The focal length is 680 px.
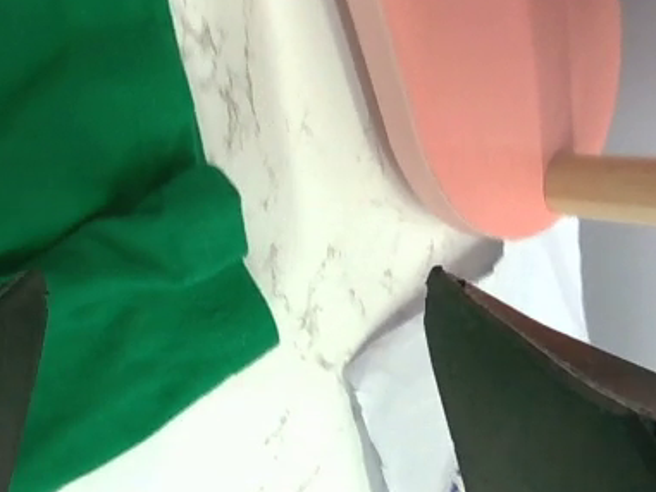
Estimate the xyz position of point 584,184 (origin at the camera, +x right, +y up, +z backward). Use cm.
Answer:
(11.8, 2.9, -32.7)

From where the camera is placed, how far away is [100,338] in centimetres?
21.3

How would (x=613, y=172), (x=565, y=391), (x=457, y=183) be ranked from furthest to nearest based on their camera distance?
(x=613, y=172) → (x=457, y=183) → (x=565, y=391)

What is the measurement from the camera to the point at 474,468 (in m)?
0.13

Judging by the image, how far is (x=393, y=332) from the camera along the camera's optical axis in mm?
312

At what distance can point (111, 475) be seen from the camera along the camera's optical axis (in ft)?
0.75

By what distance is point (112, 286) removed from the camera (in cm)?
19.7

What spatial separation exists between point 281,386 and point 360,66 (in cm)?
13.6

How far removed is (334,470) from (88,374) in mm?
137

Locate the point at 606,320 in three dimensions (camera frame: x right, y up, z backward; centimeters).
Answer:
(18.8, -5.0, -49.0)

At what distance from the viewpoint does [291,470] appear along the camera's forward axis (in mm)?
289

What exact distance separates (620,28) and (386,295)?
0.649ft

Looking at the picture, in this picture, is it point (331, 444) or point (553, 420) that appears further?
point (331, 444)

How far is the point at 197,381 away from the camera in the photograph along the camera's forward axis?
0.24 m

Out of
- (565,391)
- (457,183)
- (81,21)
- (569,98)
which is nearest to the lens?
(565,391)

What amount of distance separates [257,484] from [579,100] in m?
0.24

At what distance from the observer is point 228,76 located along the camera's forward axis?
0.24 metres

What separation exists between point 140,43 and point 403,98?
10.8 cm

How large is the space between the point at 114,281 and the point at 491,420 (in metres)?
0.12

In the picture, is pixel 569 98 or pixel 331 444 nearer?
pixel 331 444

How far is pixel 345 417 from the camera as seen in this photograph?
1.011 feet

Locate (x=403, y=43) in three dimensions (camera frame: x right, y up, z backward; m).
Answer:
(0.028, 0.077, -0.256)
